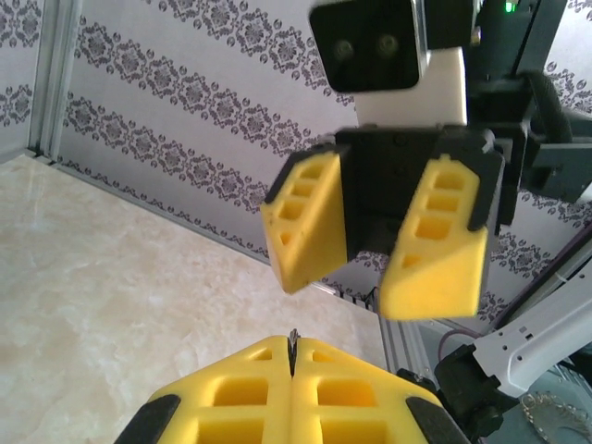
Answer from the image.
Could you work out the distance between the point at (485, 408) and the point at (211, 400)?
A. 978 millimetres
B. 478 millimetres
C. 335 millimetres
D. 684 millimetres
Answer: B
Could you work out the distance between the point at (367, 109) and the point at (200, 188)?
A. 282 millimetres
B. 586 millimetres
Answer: B
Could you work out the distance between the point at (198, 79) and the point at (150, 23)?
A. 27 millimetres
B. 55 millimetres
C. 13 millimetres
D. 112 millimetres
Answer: D
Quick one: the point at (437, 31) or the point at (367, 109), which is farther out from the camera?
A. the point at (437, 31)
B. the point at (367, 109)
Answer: B
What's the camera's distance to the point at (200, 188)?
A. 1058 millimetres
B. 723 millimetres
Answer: B
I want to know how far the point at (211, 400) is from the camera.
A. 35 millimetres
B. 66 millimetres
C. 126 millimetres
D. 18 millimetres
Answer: B
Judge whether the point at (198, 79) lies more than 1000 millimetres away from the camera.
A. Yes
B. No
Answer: B
